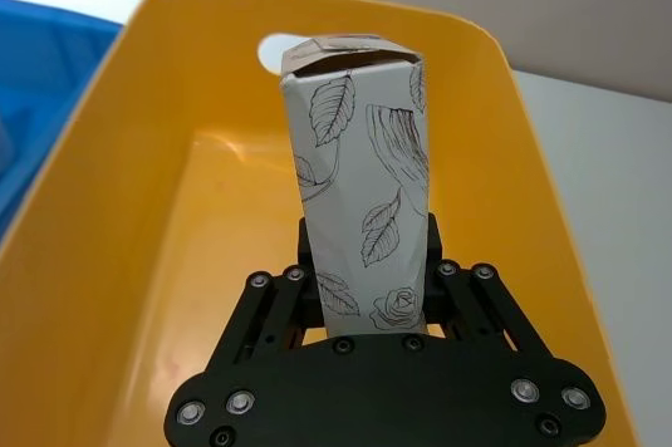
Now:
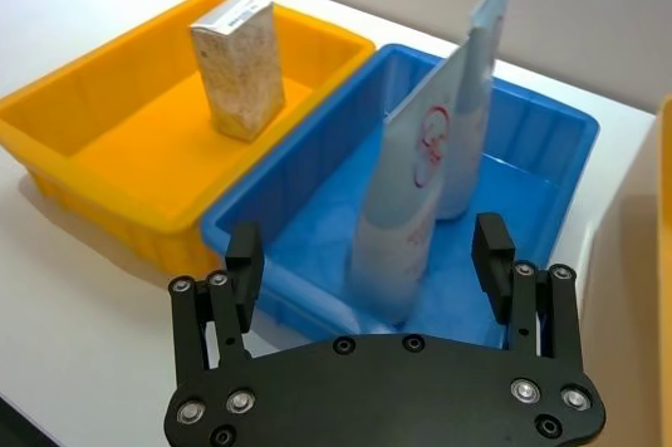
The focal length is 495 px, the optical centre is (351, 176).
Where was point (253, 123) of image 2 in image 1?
out of view
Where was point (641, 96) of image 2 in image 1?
hidden
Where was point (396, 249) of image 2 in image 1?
out of view
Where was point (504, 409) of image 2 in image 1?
on the gripper
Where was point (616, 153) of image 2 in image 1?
hidden
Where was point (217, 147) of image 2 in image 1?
out of view
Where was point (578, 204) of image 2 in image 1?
hidden
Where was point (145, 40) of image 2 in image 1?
out of view
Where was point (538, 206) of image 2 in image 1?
hidden
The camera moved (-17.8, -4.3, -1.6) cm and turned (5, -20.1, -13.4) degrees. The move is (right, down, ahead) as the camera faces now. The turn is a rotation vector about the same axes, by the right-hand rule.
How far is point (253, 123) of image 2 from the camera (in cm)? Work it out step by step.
Match in image 1: out of view, so can't triangulate
Estimated depth ≈ 40.8 cm
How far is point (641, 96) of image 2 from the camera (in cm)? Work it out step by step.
Match in image 1: hidden, so can't triangulate
Estimated depth ≈ 49.5 cm
